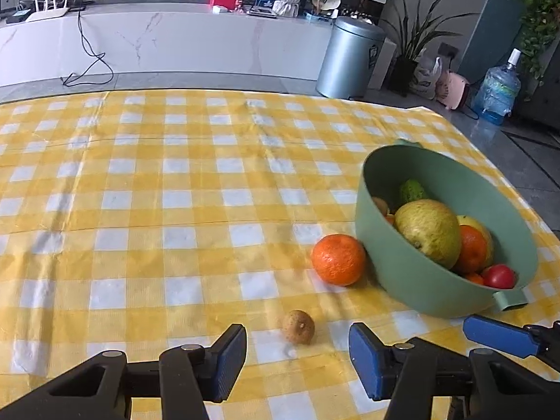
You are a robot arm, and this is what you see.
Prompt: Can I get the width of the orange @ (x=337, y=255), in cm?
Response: That'd be about 4.5 cm.

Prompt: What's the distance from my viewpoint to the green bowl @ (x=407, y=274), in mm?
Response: The depth is 270 mm.

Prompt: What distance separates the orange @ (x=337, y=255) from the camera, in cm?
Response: About 29.1 cm from the camera.

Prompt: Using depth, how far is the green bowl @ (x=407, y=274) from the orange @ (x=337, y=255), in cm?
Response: Roughly 5.8 cm.

